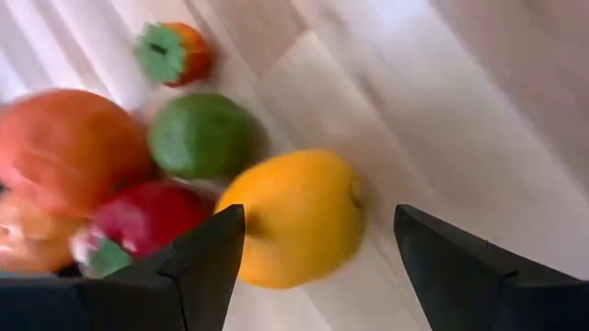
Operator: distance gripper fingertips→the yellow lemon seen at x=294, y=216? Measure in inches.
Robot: 0.4 inches.
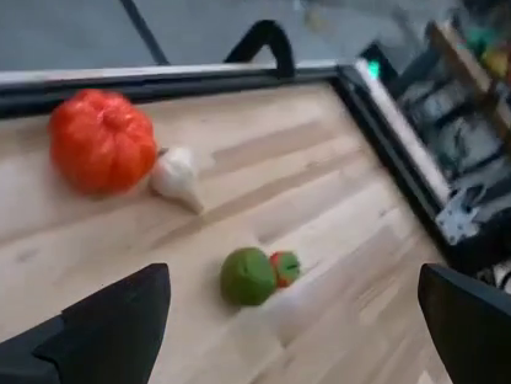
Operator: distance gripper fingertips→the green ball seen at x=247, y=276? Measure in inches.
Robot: 8.8 inches.
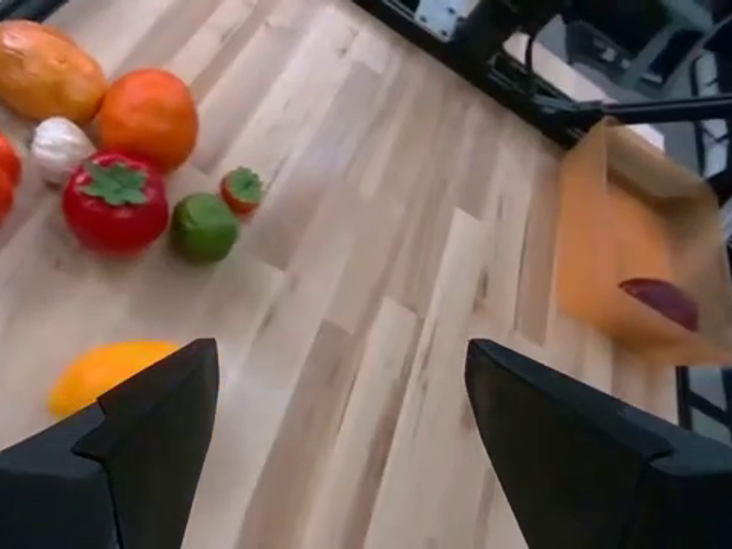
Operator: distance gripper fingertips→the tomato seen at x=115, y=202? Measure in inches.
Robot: 9.4 inches.
